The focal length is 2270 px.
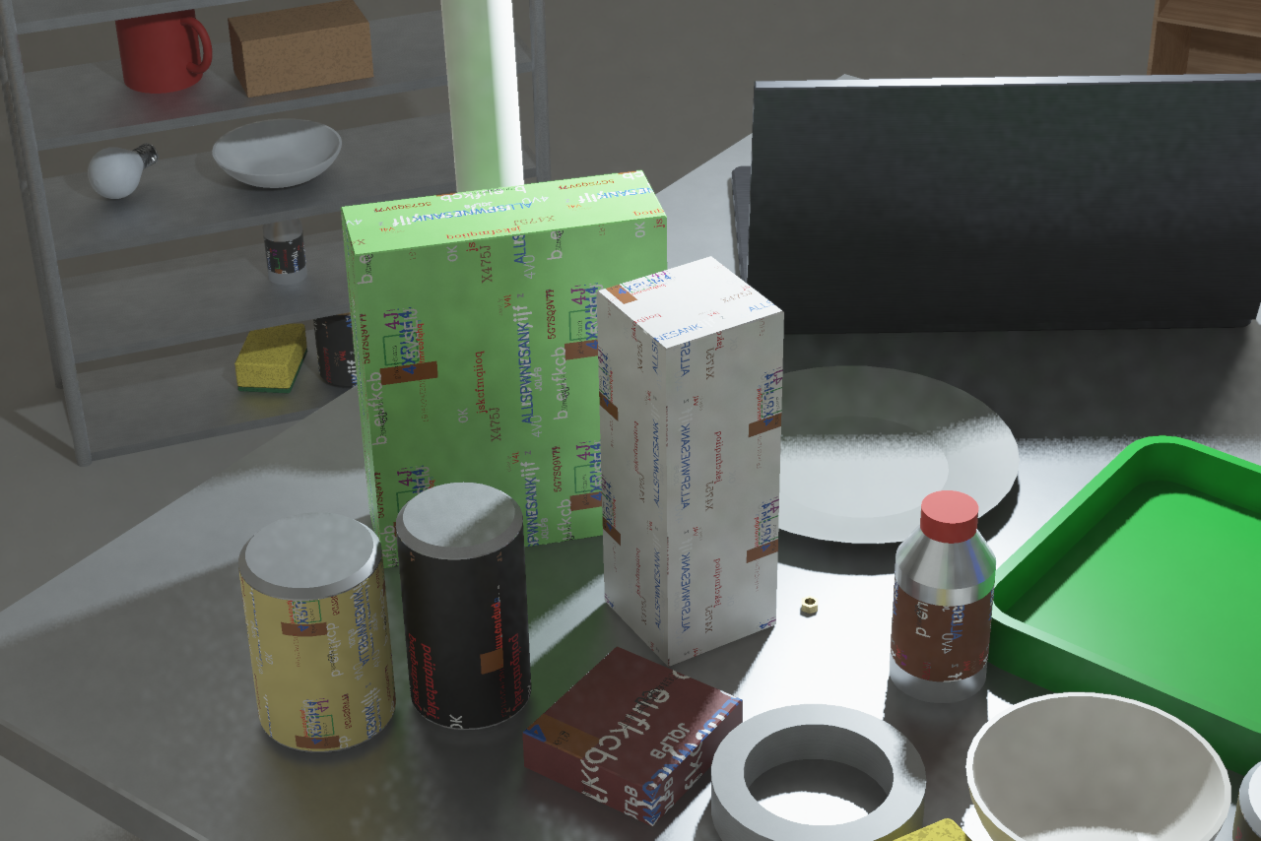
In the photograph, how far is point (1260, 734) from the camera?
116.0cm

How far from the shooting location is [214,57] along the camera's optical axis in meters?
2.586

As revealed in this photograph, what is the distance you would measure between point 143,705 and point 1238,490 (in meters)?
0.657

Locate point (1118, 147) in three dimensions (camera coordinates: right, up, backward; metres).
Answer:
(0.307, 0.172, -1.428)

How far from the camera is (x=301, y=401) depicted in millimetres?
2717

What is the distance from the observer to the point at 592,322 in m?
1.283

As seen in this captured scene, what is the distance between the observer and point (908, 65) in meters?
3.527

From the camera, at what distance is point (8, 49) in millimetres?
2343

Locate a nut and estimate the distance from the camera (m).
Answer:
[810, 605], 1.297 m

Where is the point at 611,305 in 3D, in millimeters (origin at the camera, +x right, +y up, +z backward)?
(-10, 60, -1187)

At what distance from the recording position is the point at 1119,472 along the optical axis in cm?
136.5

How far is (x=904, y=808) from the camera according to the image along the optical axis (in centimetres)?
112.7

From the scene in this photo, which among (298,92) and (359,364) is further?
(298,92)

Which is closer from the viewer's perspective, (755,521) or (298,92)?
(755,521)

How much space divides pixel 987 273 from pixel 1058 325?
0.247 ft

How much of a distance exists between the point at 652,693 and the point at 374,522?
238 mm

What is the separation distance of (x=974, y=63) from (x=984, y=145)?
2161mm
